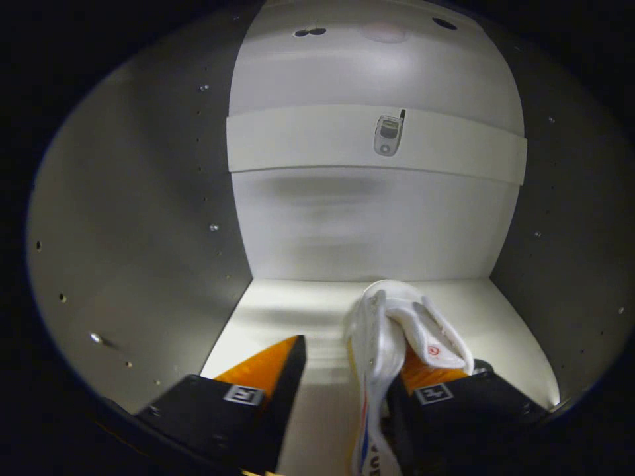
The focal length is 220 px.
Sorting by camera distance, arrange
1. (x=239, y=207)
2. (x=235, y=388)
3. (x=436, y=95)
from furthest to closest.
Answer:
(x=239, y=207) > (x=436, y=95) > (x=235, y=388)

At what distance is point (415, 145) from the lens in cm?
18.0

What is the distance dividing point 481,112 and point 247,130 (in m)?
0.255

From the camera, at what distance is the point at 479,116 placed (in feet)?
0.487

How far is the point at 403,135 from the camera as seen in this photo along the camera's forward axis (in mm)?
178

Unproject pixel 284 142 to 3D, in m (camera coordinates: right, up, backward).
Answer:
(-0.035, 0.109, -0.196)

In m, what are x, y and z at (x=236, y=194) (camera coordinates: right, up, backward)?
(-0.093, 0.056, -0.230)

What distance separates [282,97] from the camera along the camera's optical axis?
173mm

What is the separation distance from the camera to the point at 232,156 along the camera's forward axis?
207mm

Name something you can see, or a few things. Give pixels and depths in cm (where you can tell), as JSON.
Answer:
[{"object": "small flip phone", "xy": [389, 134], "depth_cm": 18.0}, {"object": "white back panel", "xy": [371, 224], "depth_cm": 22.8}, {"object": "wide horizontal band", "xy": [286, 139]}, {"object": "white shoe", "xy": [389, 330]}, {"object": "shoe cabinet", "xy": [134, 231]}, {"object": "pale bottom shelf", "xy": [286, 311]}]

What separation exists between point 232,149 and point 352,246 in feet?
0.603

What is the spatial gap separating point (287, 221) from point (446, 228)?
182mm

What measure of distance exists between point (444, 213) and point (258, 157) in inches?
8.36

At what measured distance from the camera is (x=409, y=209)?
21.4 cm

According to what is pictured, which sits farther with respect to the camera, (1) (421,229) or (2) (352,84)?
(1) (421,229)

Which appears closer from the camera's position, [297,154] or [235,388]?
[235,388]

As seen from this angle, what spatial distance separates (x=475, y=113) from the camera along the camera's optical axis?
0.148 metres

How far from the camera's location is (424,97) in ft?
0.505
